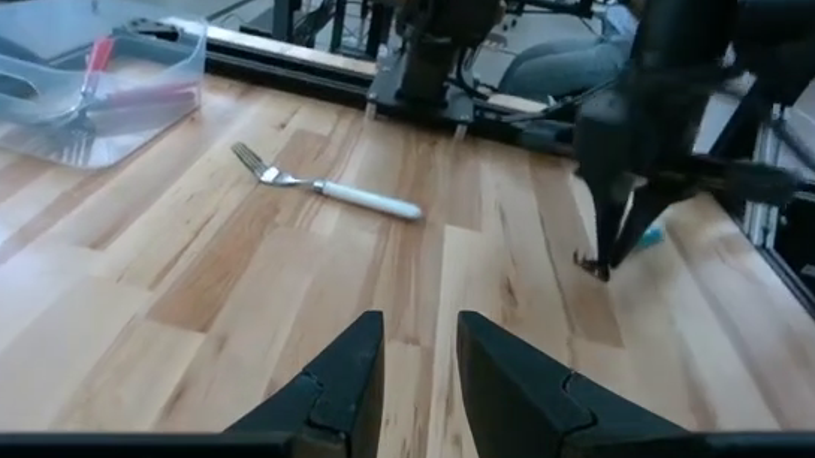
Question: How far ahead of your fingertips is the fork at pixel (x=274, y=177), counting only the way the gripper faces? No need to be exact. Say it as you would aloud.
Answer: Thirty-two centimetres.

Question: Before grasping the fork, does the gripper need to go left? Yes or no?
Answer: Yes.

